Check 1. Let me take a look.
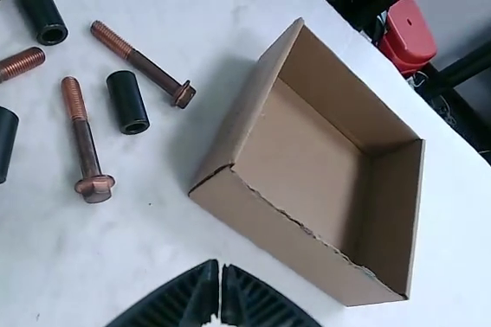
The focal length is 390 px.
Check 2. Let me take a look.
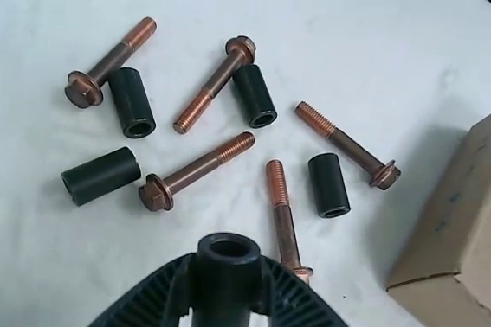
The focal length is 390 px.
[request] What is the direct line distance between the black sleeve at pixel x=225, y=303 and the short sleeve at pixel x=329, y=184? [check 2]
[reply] Roughly 4.7 inches.
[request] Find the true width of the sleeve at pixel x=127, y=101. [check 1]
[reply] About 0.6 inches across.
